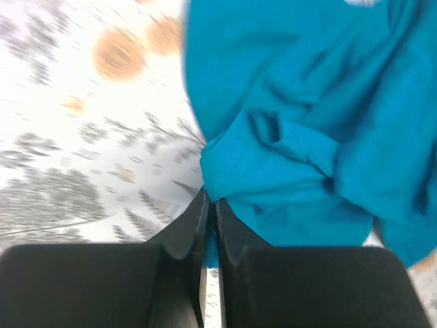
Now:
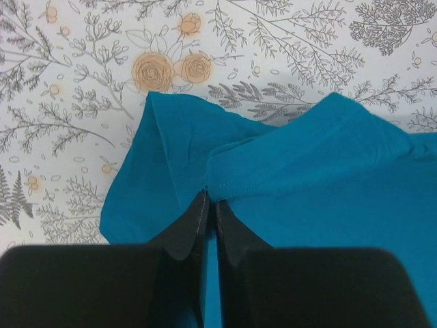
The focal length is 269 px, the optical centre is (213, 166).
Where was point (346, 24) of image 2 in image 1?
out of view
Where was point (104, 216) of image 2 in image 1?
out of view
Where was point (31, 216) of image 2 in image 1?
out of view
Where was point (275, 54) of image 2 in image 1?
out of view
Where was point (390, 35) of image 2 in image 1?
out of view
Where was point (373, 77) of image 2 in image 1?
out of view
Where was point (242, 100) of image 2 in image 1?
out of view
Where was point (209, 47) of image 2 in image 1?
out of view
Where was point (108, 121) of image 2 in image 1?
out of view
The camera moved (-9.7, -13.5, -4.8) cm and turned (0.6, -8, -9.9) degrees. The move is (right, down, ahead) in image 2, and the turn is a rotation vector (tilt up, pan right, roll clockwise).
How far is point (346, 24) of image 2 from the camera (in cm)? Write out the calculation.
In image 1: out of view, so can't triangulate
Depth ≈ 23.9 cm
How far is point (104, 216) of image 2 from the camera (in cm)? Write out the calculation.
In image 1: out of view, so can't triangulate
Depth ≈ 25.9 cm
